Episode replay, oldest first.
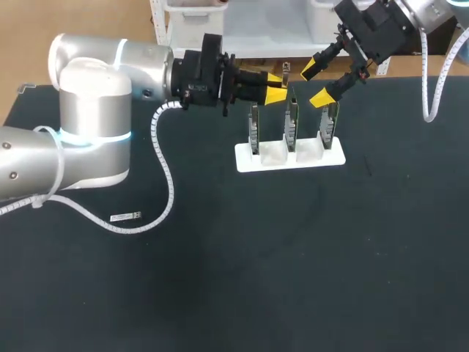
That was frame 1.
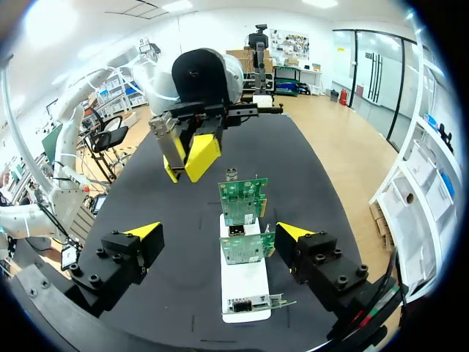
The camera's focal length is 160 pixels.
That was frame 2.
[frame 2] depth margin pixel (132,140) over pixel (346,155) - 0.75 m.
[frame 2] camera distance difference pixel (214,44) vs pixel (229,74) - 2.34 m.
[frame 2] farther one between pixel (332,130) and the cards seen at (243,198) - Pixel (332,130).
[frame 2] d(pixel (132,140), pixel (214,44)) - 2.66 m.
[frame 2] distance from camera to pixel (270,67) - 2.61 m.
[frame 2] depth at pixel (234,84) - 0.24 m.
